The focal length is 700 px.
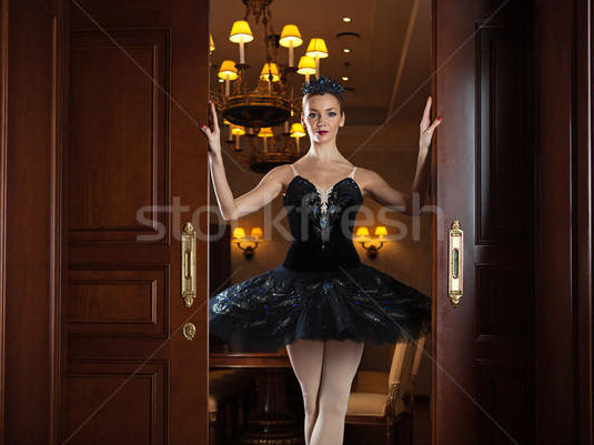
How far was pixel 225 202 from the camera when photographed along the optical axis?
3.23 m

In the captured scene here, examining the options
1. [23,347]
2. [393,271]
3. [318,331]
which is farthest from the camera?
[393,271]

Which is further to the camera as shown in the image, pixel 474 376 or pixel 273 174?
pixel 273 174

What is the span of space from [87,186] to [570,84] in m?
1.92

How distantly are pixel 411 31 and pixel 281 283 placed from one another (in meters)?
2.56

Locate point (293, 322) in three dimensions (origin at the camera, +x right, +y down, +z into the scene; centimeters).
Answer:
(-2, 46, 321)

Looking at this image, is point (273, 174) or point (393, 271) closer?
point (273, 174)

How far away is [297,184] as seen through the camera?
11.4 feet

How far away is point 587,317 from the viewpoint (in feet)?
7.26

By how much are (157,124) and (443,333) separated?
1.45 meters

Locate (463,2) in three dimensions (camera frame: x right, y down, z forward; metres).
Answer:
(0.68, -0.89, 2.85)

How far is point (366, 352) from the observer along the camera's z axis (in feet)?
26.2

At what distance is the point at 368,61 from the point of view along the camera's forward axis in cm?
646

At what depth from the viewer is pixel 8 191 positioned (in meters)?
2.51

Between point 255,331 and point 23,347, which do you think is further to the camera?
point 255,331

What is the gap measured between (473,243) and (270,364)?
2221mm

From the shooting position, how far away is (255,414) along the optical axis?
508 centimetres

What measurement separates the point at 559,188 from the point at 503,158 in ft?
1.27

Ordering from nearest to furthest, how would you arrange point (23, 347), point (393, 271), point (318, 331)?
point (23, 347), point (318, 331), point (393, 271)

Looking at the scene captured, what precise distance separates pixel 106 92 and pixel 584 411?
86.1 inches

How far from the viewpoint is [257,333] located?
3218 millimetres

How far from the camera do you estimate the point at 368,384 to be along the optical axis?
542 centimetres

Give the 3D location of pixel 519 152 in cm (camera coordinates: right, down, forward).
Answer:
(89, -28, 283)
